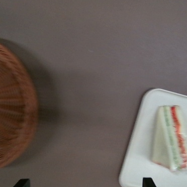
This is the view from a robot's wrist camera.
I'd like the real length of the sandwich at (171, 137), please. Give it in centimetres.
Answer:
13.8 cm
